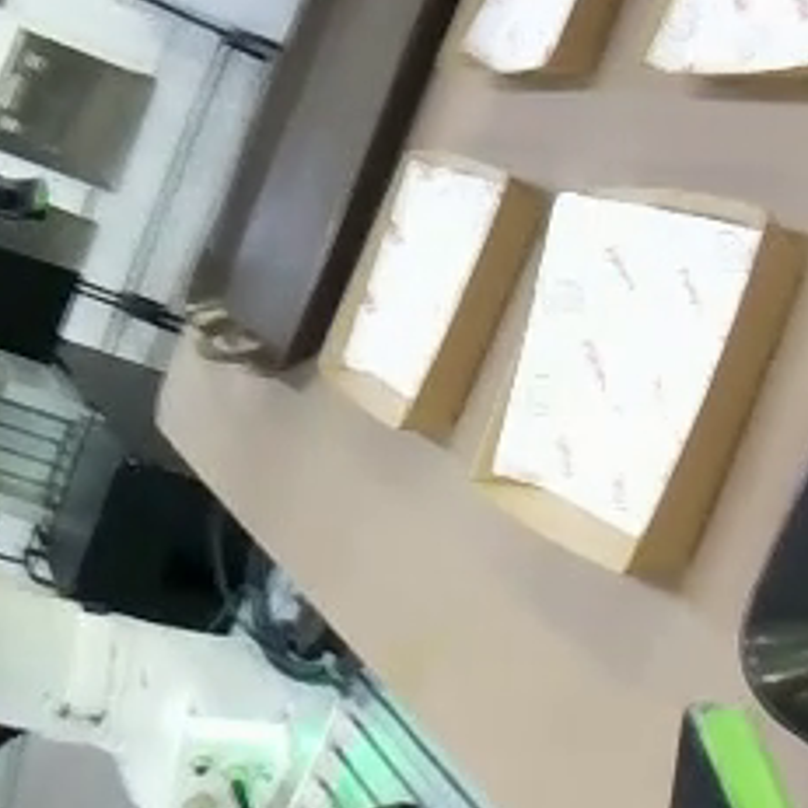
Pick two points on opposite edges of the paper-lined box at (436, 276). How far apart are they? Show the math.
Physical size ≈ 14.6 cm
Endpoints: (376, 415), (483, 168)
Size in pixels = √((483 - 376)² + (415 - 168)²) = 269 px
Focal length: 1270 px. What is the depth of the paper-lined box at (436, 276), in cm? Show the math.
Distance from the camera = focal length × physical size / size in pixels = 1270 × 14.6 / 269 = 68.9 cm
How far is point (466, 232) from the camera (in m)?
0.671
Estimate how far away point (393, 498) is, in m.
0.694
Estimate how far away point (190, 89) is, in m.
4.395
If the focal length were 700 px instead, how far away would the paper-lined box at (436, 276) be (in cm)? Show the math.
Distance from the camera = focal length × physical size / size in pixels = 700 × 14.6 / 269 = 38.0 cm
